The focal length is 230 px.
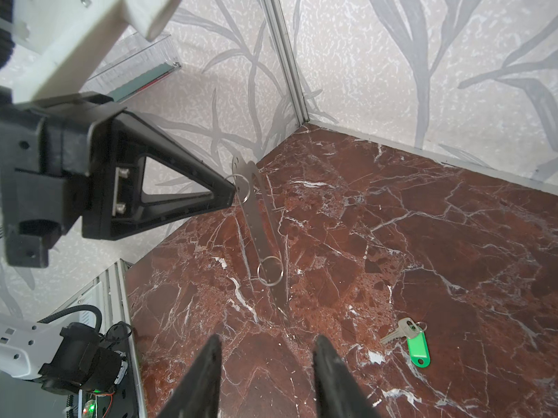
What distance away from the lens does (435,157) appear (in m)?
0.529

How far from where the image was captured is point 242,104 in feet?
2.331

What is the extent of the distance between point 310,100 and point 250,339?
0.672 metres

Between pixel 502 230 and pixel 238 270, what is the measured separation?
462mm

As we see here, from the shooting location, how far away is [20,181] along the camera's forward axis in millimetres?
84

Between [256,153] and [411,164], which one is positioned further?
[256,153]

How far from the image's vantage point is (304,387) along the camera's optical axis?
33.8 cm

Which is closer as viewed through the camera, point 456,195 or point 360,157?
point 456,195

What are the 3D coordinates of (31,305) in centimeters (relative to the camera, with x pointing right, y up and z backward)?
(-67.2, -24.6, -59.3)

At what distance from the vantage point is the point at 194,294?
0.504 m

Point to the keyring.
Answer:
[418, 349]

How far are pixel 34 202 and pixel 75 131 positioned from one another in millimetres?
32

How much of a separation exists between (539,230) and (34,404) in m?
0.967

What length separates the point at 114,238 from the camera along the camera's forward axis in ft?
0.427

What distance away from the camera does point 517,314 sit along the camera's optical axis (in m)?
0.321

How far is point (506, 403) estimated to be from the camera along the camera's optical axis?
27.5 cm

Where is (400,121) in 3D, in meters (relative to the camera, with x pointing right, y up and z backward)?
(0.283, 0.193, -0.575)

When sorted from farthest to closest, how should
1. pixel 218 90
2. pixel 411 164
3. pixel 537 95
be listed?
1. pixel 218 90
2. pixel 411 164
3. pixel 537 95
